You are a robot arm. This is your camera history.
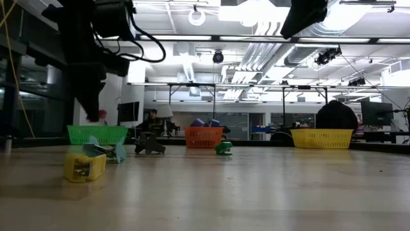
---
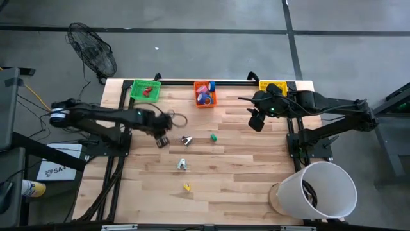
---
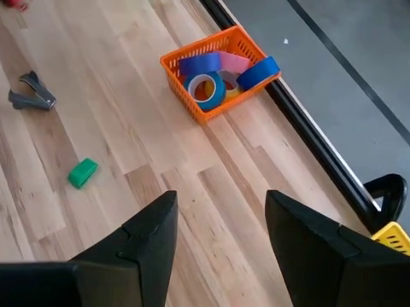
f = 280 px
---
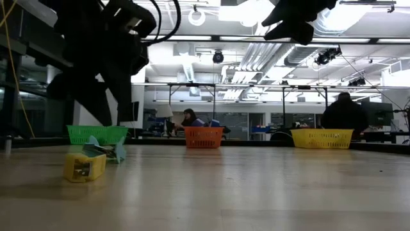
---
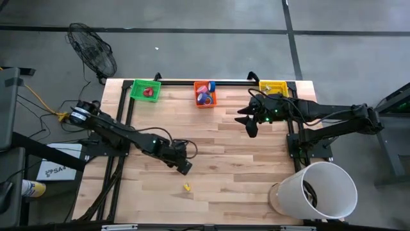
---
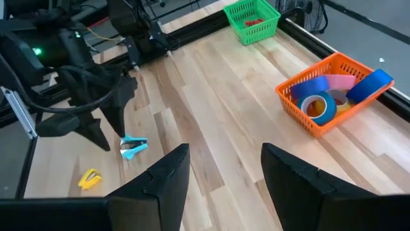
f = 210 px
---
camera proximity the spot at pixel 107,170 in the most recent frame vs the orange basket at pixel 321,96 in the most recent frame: the orange basket at pixel 321,96 in the most recent frame
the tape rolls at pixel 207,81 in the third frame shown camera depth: 0.40 m
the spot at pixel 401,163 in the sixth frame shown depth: 0.31 m
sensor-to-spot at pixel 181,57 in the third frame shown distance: 0.41 m
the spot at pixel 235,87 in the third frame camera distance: 0.44 m
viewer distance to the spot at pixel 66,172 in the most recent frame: 0.45 m
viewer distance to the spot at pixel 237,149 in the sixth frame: 0.39 m
